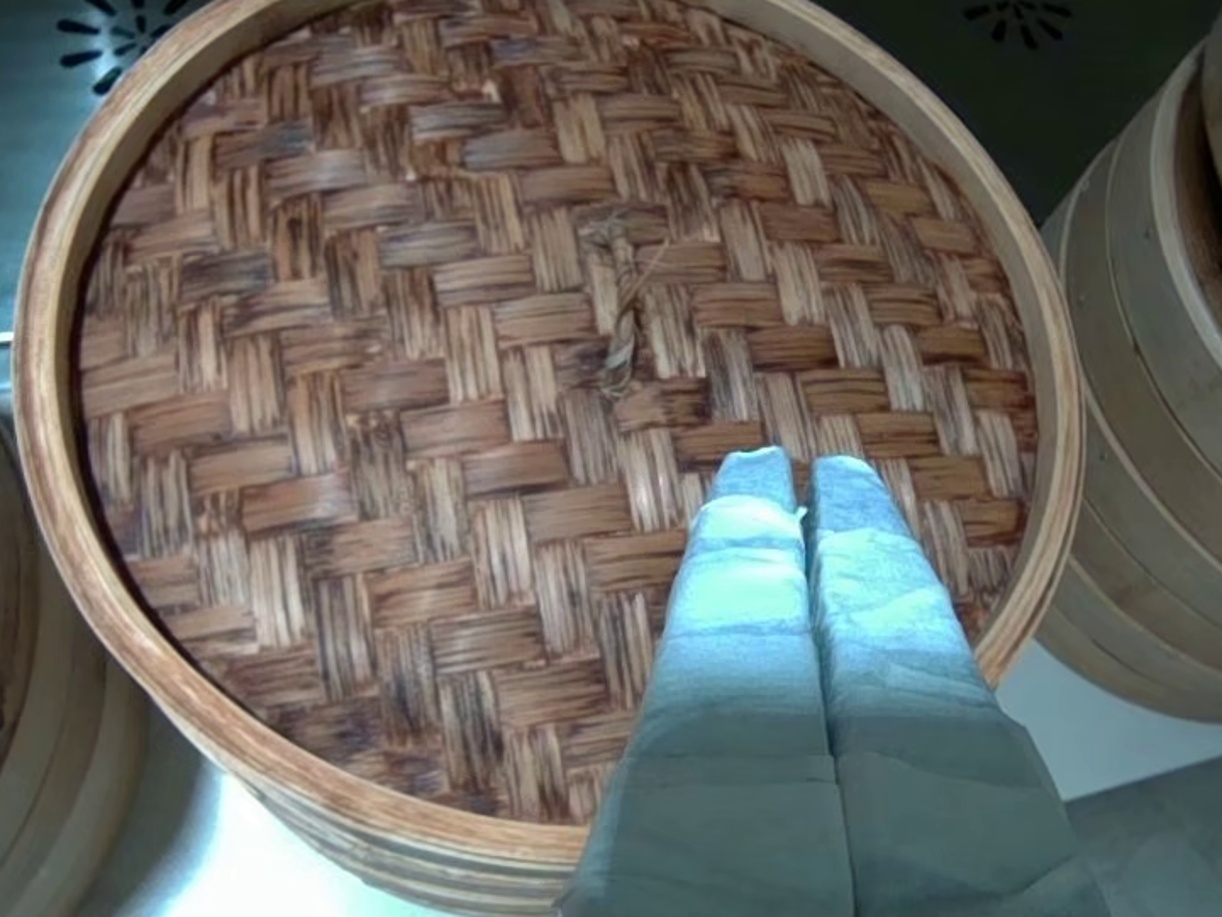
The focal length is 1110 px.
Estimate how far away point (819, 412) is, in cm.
28.2
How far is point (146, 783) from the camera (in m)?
0.39
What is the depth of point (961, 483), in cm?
28.9
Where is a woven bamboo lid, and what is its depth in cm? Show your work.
Location: (514, 236)
Edge pixels: (85, 604), (975, 149)
Size in the image = √((975 - 85)² + (604 - 149)²) = 1000 px
True size ≈ 26.2 cm
Depth = focal length × true size / size in the image = 1110 × 26.2 / 1000 = 29.1 cm
